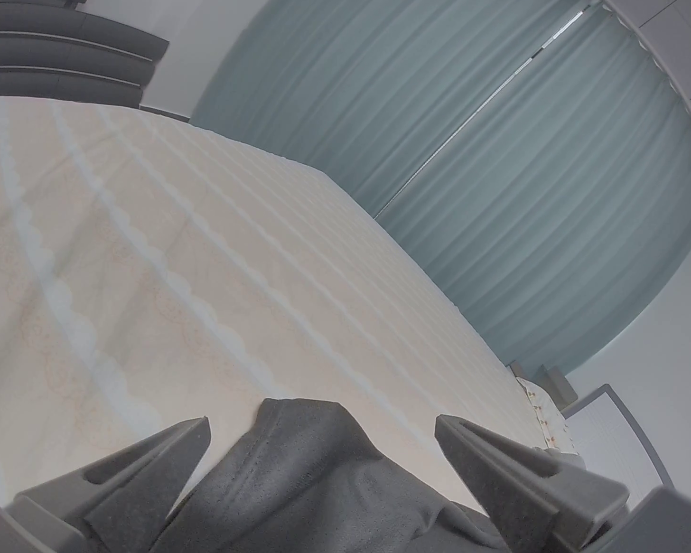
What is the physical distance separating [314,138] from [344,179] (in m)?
0.322

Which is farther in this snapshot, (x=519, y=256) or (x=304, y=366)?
(x=519, y=256)

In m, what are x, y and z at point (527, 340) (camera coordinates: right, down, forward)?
(1.176, 0.376, 1.350)

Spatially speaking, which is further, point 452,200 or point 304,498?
point 452,200

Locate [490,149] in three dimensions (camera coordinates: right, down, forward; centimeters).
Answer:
(78.9, -69.9, 117.2)

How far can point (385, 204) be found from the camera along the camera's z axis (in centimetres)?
140.0

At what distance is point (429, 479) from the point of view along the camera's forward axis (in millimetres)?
181

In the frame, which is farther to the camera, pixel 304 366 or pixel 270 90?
pixel 270 90

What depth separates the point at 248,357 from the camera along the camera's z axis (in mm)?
152

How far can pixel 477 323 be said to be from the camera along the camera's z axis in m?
1.412

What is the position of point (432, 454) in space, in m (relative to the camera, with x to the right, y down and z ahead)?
(0.096, 0.184, 0.213)

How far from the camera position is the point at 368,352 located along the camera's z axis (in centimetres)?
26.7

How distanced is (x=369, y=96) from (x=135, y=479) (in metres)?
1.650

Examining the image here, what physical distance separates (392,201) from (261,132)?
981 millimetres

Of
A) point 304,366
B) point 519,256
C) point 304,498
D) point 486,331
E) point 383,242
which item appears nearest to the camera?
point 304,498

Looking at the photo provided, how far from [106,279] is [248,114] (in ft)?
5.977

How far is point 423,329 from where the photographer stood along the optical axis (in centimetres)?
47.6

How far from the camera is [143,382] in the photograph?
92mm

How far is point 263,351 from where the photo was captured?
0.545 ft

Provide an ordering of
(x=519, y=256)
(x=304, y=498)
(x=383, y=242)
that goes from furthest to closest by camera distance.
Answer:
(x=519, y=256), (x=383, y=242), (x=304, y=498)

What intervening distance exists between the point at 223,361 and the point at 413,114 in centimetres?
152.2

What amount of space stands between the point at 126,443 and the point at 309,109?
1700mm

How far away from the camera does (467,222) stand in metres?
1.305
